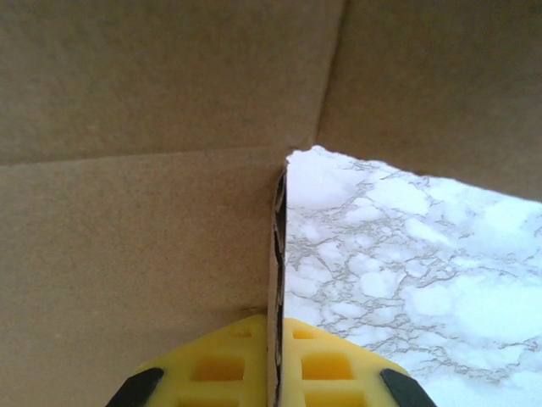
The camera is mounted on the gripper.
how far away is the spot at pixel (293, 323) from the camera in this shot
8.6 cm
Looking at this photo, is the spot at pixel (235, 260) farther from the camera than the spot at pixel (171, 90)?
yes
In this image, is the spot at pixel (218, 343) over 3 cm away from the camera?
yes
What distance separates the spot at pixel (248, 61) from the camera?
6.1 cm
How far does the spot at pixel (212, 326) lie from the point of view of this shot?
11.2 cm
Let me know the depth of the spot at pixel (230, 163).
7.5 cm
